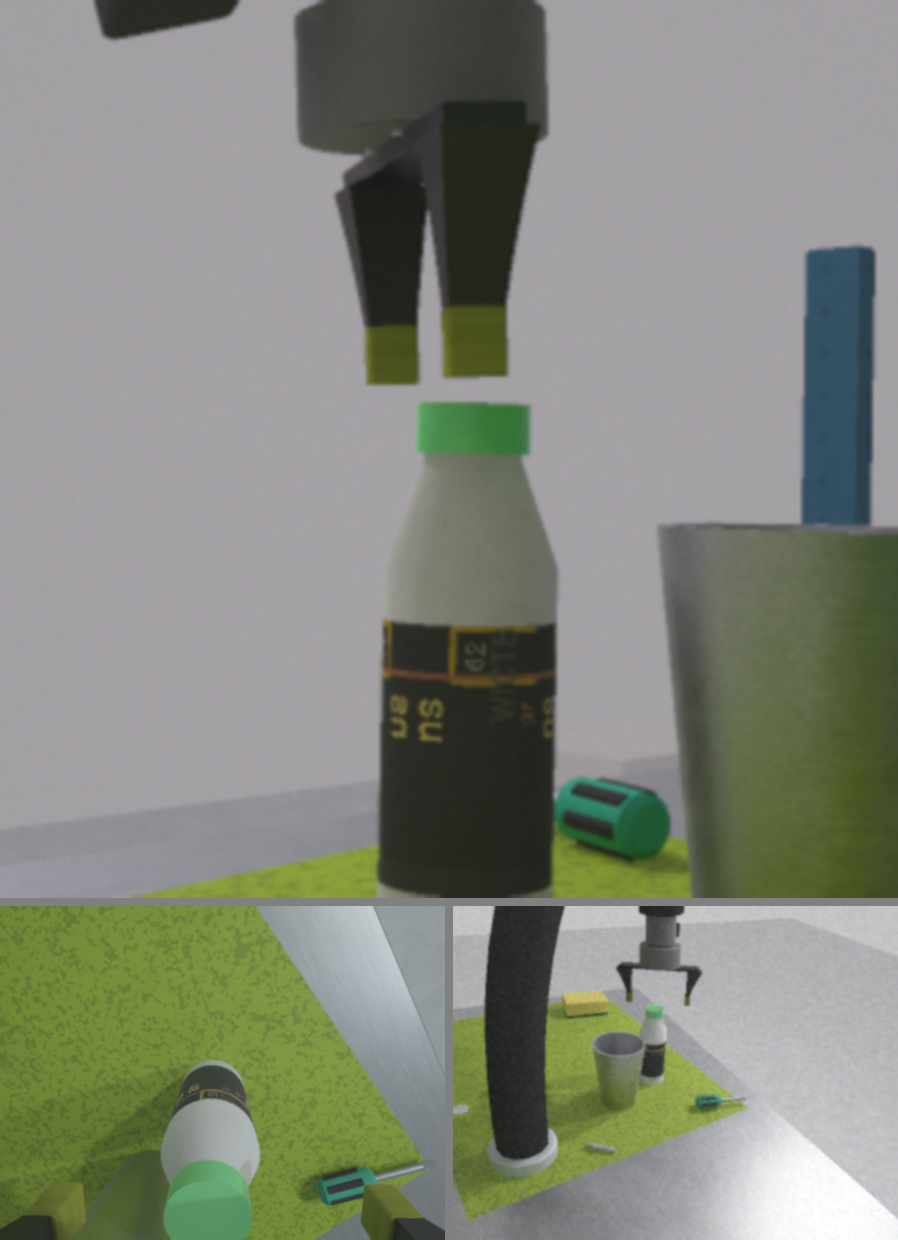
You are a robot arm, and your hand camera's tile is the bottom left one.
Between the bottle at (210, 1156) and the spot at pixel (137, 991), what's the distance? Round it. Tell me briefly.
Estimated: 0.14 meters.
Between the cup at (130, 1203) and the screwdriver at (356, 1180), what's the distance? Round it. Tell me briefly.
Estimated: 0.16 meters.
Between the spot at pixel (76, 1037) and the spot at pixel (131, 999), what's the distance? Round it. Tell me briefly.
Estimated: 0.05 meters.
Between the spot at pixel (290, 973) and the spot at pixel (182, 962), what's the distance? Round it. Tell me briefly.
Estimated: 0.07 meters.
